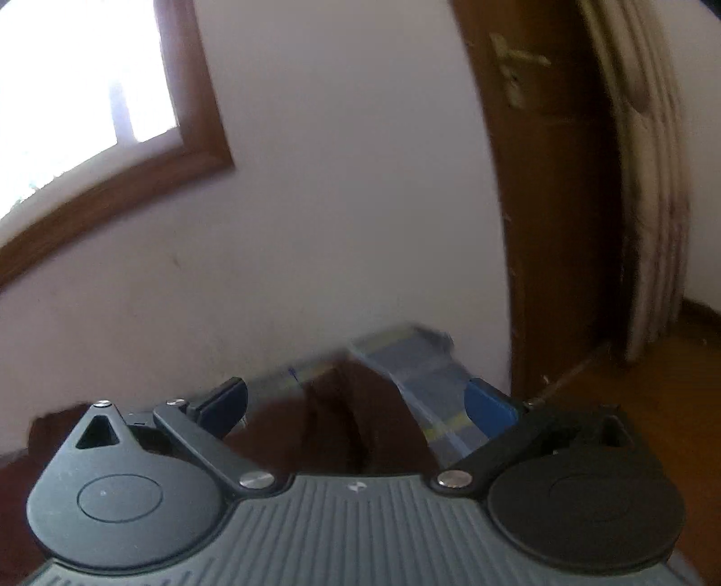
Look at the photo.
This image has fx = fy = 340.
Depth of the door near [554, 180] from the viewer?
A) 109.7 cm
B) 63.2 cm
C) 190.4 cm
B)
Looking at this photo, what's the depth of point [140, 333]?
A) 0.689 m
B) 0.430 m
B)
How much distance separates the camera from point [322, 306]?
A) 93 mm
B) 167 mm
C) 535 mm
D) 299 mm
C)
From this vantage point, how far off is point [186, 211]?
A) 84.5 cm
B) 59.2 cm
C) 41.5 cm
C)
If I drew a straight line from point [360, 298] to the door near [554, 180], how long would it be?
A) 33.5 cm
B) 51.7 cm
B)
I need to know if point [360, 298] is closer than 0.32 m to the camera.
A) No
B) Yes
A)
